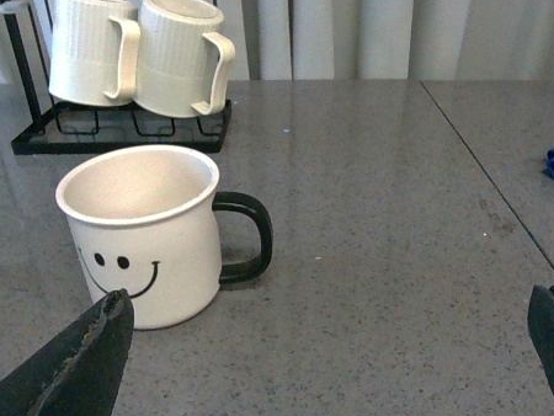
Say the depth of the spot at (118, 396). Report lengths in centimetres. Leave out the unit.
Answer:
27
From the camera's viewpoint, is the spot at (256, 78) closer in than the spot at (191, 332)?
Answer:
no
does the spot at (430, 9) sit closer to the lens than the spot at (217, 83) does
Answer:
no
